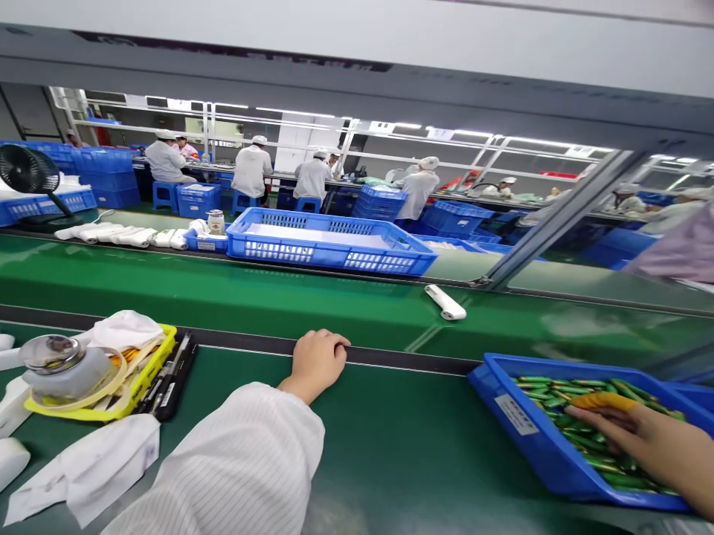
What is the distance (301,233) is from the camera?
0.95 metres

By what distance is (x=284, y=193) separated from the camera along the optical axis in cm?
428.5

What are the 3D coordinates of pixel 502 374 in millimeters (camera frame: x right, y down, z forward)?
(185, 195, 402)

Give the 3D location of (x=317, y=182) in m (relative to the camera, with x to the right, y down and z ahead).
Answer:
(-0.531, -1.507, 3.127)

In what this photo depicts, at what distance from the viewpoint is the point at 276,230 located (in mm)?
897

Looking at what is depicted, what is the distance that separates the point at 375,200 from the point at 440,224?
4.050ft

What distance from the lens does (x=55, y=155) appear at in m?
1.65

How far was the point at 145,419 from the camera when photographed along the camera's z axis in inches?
7.79

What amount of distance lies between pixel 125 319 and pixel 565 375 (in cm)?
69.0

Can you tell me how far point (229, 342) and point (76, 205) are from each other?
108.0 cm

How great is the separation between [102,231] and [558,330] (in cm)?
232.1

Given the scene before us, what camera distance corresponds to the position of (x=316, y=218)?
3.209 feet

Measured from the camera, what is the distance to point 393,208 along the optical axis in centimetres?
343.1

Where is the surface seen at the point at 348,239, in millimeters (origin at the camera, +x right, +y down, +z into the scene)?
(-42, -158, 1042)

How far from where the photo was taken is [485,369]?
43.0 cm

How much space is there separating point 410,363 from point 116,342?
0.46 meters

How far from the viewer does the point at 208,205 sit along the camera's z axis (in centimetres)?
269.1
